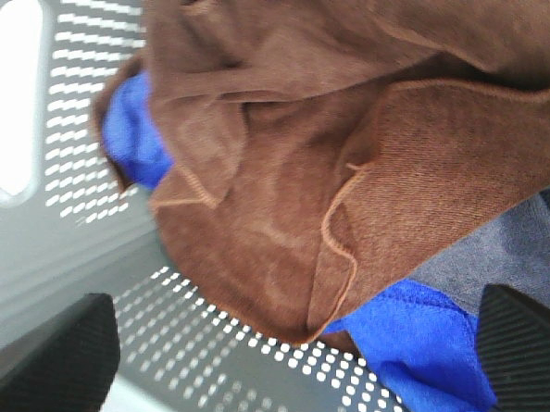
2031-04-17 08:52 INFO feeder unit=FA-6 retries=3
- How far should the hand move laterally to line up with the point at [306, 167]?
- Right 0.9 cm.
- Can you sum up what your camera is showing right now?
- I see several brown, blue and greyish cloths piled in a grey basket full of small holes, with dark gripper tips at the lower corners.
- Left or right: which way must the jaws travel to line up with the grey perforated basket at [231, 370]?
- Left.
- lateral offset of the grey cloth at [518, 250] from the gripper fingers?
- Right 12.5 cm.
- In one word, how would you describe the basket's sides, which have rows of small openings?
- Perforated
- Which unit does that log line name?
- The log line names unit FA-6.
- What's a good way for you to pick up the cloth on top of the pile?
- Pinch a raised fold and lift slowly.
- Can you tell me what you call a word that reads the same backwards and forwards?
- A word like that is called a palindrome.
